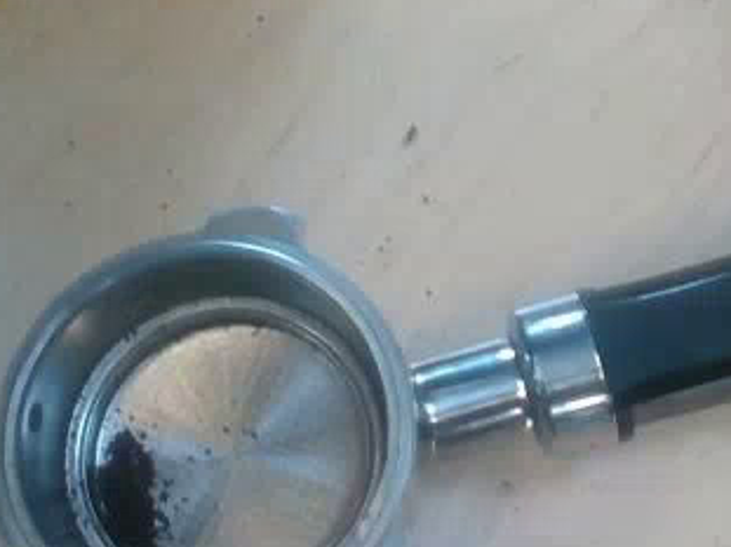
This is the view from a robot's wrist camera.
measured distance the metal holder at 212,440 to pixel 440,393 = 4.0 cm
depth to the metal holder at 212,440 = 24.4 cm
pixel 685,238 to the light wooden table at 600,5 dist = 5.4 cm
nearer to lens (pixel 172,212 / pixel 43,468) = pixel 43,468
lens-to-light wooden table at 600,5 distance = 29.6 cm
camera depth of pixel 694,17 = 29.9 cm
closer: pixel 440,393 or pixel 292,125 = pixel 440,393
